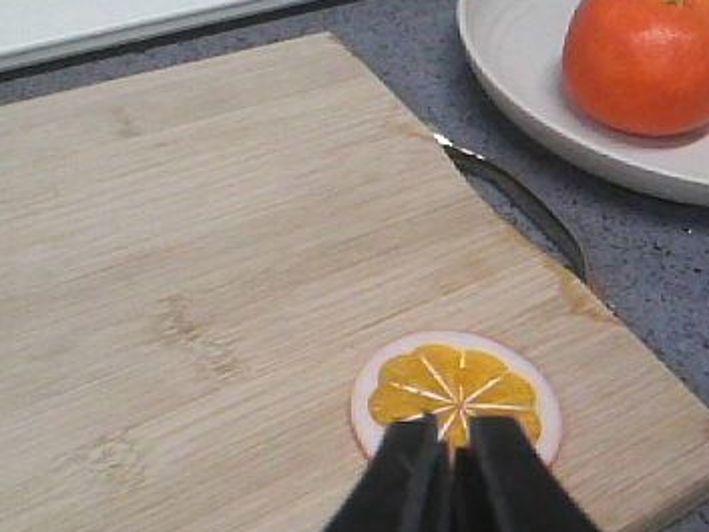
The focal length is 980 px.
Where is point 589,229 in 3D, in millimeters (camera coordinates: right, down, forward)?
(87, -13, 357)

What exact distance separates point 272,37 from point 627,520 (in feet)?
0.879

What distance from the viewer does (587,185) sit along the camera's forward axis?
14.86 inches

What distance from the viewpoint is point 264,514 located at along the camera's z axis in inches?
9.81

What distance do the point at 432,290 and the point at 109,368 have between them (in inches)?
3.83

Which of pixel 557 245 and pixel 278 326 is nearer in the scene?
pixel 278 326

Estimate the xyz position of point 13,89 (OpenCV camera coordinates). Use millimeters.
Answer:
(-129, -67, 392)

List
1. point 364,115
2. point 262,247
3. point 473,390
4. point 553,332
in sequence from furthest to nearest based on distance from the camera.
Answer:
point 364,115, point 262,247, point 553,332, point 473,390

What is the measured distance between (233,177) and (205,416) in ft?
0.325

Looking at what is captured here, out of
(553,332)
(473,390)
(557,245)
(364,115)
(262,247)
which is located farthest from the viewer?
(364,115)

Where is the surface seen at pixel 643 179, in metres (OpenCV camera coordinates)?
(0.106, -0.032, 0.352)

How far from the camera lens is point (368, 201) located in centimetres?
33.5

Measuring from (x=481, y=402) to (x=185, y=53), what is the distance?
0.221 m

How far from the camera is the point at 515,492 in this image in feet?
0.327

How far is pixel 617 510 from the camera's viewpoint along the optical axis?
0.831 feet

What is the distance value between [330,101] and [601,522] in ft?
0.633

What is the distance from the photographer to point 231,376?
28.0 cm

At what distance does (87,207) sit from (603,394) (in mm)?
172

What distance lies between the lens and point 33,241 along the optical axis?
31.4cm

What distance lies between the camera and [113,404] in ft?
0.893

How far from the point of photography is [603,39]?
370mm

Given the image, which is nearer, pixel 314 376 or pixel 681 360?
pixel 314 376

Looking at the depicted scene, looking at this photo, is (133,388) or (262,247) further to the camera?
(262,247)
